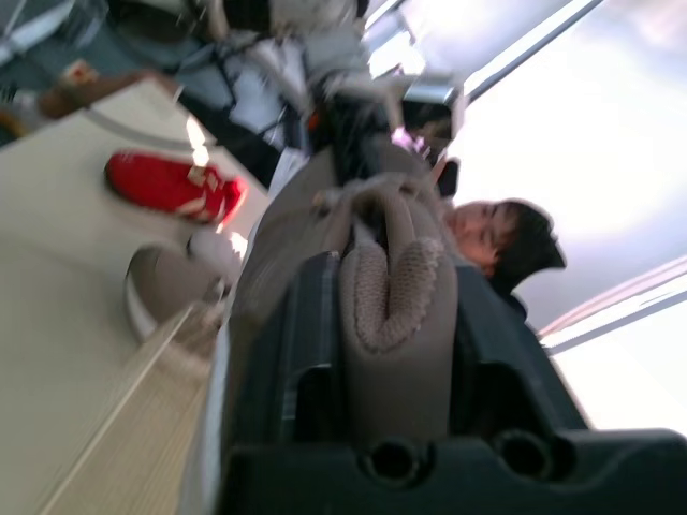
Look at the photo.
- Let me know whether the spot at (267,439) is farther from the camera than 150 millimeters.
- No
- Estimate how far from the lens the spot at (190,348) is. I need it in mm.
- 383 millimeters
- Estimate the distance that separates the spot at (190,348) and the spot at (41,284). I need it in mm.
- 136 millimeters
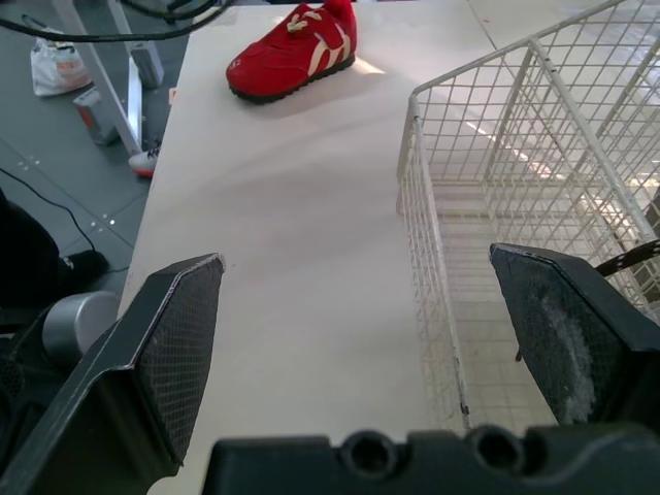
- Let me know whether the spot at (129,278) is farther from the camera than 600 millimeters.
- No
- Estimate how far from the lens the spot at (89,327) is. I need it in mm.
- 367 millimeters
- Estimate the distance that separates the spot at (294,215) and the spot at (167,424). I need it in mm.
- 278 millimeters
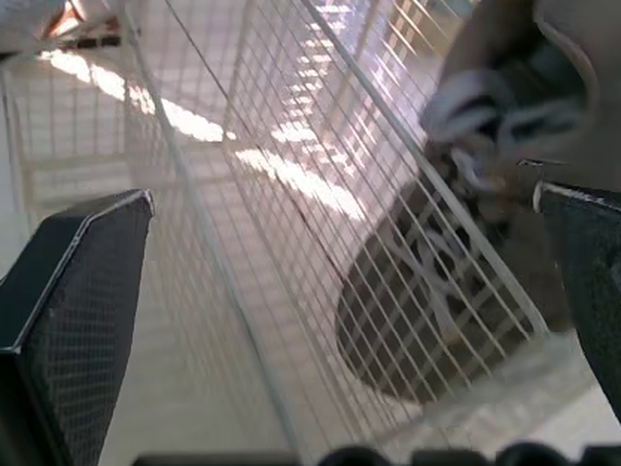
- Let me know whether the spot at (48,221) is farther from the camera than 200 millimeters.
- No
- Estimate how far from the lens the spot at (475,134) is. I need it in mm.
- 175 millimeters
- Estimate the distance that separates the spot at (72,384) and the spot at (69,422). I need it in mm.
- 4 millimeters
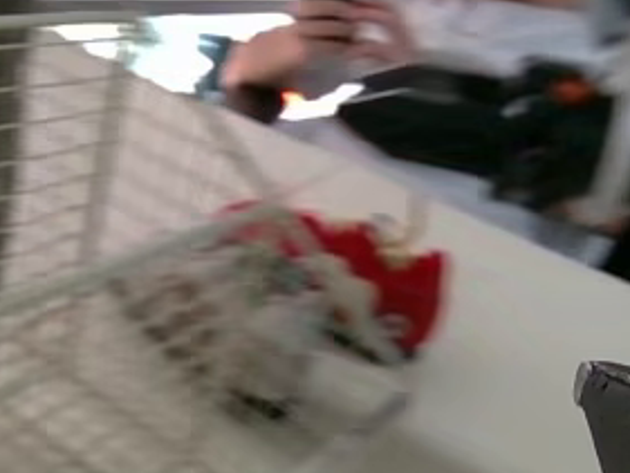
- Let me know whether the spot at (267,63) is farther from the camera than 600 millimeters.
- Yes
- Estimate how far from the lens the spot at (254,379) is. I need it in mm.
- 417 millimeters
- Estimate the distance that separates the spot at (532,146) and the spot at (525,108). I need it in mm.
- 15 millimeters
